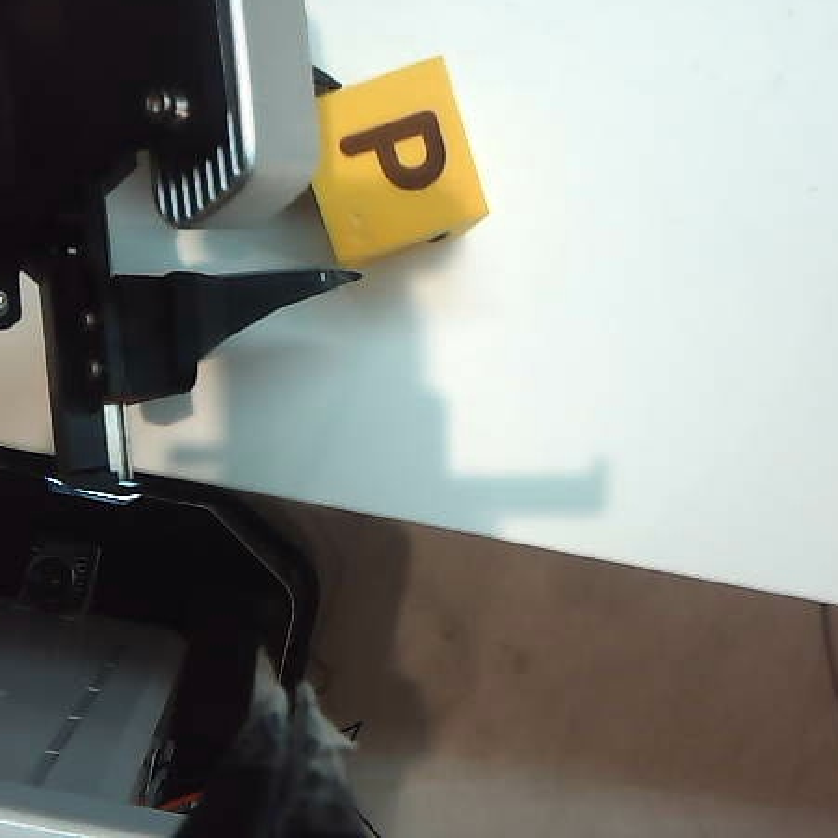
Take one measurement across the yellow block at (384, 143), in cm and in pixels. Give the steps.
True size ~ 5.1 cm
Edges: (366, 82), (414, 242)
Apparent size = sqrt((414 - 366)**2 + (242 - 82)**2) = 167 px
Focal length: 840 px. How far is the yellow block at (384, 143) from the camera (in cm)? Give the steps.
Distance = focal length * true size / apparent size = 840 * 5.1 / 167 = 25.7 cm
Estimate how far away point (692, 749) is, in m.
1.157
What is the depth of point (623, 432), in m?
0.322
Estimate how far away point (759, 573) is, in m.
0.327
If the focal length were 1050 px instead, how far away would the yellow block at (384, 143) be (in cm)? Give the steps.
Distance = focal length * true size / apparent size = 1050 * 5.1 / 167 = 32.1 cm
